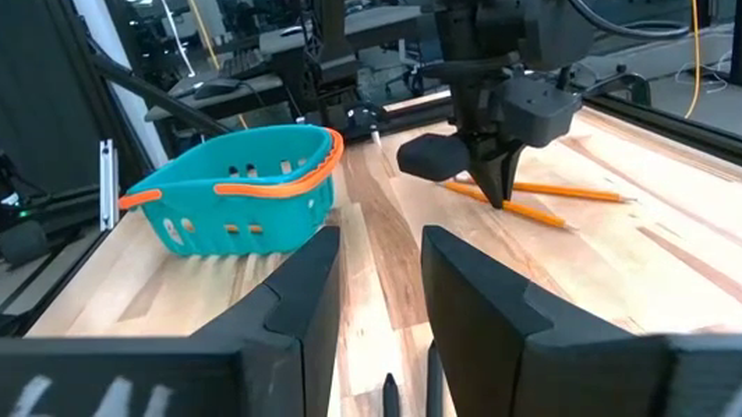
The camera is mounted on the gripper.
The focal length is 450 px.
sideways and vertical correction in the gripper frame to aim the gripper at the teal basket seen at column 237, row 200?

11.6 centimetres left and 13.7 centimetres down

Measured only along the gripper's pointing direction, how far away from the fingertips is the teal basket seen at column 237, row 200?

32.4 centimetres

